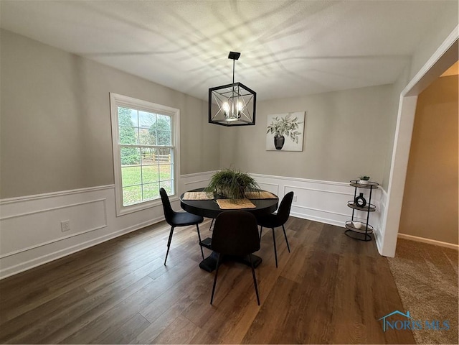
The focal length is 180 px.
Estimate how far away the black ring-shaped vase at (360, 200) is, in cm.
290.1
